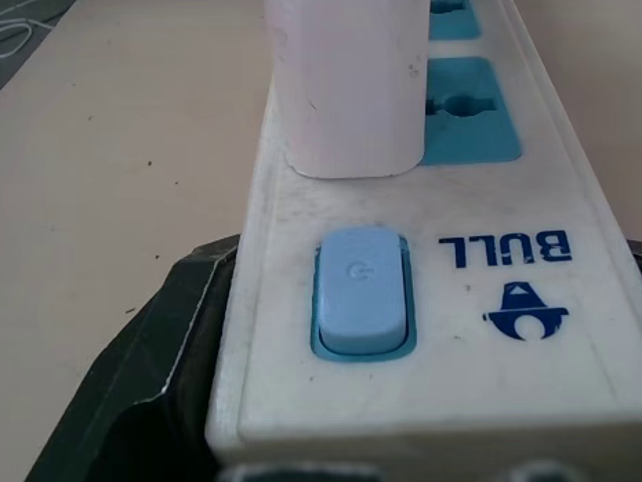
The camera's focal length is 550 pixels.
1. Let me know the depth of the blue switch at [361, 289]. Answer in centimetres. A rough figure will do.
Roughly 7 centimetres.
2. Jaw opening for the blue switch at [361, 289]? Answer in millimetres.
roughly 12 millimetres
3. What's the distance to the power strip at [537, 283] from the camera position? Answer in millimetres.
The camera is 73 millimetres from the power strip at [537, 283].
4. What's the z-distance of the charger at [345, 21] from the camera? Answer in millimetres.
The camera is 76 millimetres from the charger at [345, 21].
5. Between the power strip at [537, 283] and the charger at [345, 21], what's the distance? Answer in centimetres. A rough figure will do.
roughly 4 centimetres
